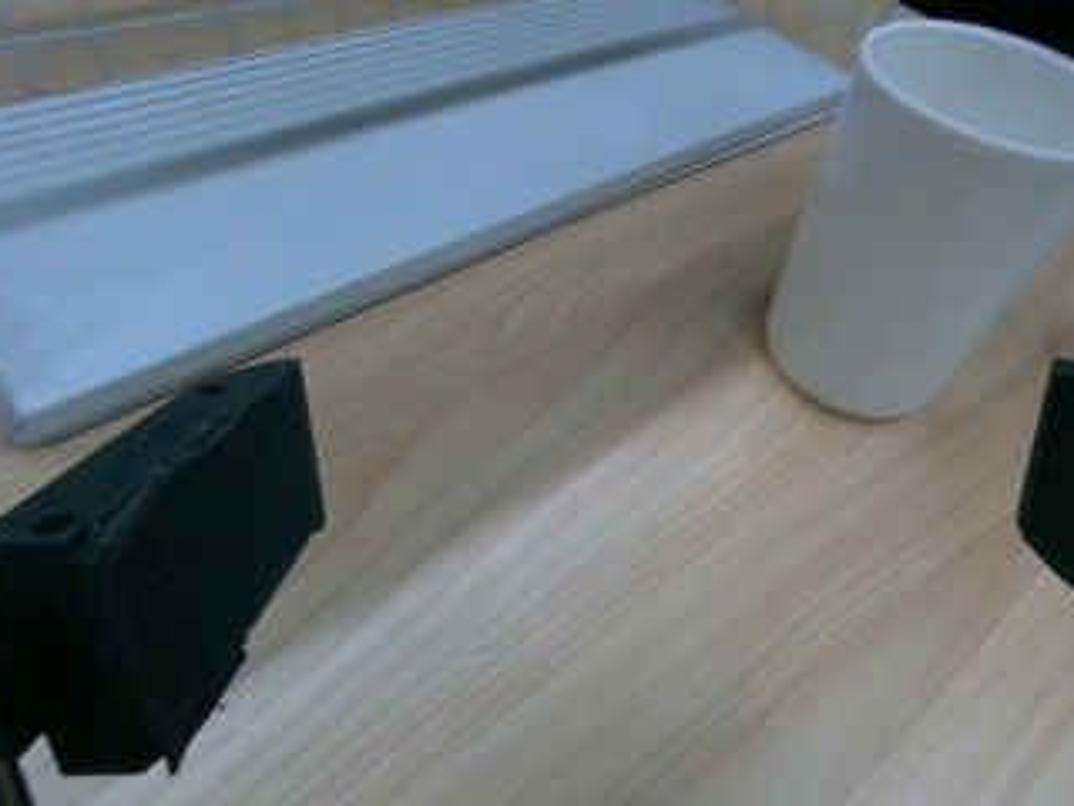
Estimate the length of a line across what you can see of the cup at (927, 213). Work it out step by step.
Physical size: about 6.5 cm
Edge pixels: (834, 138), (1020, 287)
Size in pixels = sqrt((1020 - 834)^2 + (287 - 138)^2) = 238 px
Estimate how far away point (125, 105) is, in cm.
27.3
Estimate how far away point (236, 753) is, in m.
0.155
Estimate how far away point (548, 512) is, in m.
0.204
